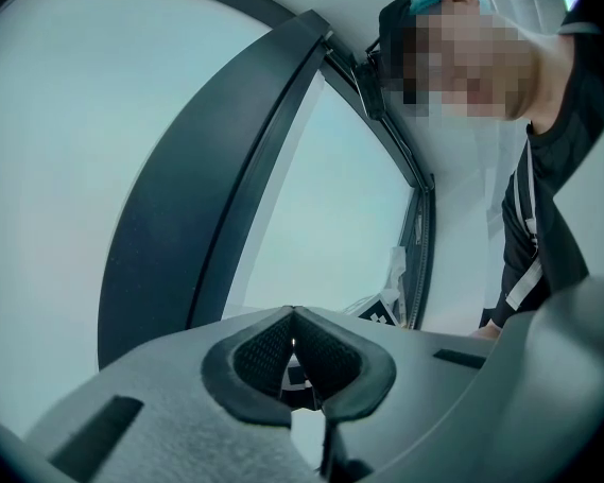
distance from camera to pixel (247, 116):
14.6 centimeters.
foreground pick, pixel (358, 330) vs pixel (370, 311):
Pixel (358, 330).
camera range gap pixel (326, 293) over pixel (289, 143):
17.7 centimeters.
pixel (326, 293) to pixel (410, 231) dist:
57.0 centimeters.
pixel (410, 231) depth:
75.1 centimeters.
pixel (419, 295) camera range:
65.4 centimeters.
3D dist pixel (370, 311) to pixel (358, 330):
11.2 centimeters.
